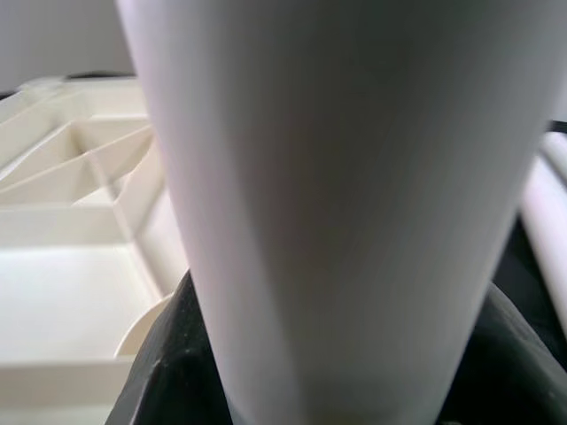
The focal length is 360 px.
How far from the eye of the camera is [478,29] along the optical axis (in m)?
0.04

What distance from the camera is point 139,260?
23.1 cm

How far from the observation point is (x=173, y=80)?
0.04 metres

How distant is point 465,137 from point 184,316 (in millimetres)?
52

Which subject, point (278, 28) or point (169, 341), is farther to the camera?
point (169, 341)

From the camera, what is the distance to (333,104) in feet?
0.13

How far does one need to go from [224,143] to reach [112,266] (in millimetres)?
212

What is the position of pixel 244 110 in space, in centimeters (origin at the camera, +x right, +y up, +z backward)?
(-0.5, 1.1, -4.2)

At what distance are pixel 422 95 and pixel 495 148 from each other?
0.01m

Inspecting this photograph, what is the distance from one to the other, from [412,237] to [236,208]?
0.03 m

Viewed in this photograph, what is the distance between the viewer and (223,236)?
52 millimetres

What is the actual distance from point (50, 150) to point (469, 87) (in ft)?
1.21

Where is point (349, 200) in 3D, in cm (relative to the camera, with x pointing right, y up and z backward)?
(0.8, 0.1, -4.6)

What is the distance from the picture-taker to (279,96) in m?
0.04

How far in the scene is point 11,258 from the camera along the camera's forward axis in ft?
0.73

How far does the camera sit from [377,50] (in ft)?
0.13

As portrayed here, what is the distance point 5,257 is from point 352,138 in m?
0.26

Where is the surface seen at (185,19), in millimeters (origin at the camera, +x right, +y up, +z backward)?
(-11, 21, -40)

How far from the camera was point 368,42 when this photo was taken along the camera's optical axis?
3.8cm
